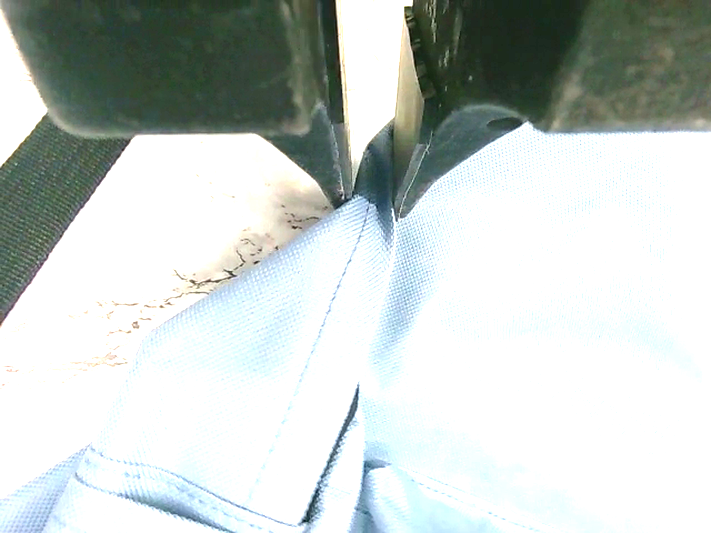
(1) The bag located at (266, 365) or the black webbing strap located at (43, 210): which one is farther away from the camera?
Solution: The black webbing strap
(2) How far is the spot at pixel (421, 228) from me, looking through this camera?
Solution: 15.1 cm
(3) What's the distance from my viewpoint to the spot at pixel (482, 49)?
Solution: 5.2 cm
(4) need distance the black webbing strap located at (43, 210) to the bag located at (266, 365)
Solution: 9.3 cm
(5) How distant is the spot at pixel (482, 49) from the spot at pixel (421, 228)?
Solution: 10.1 cm
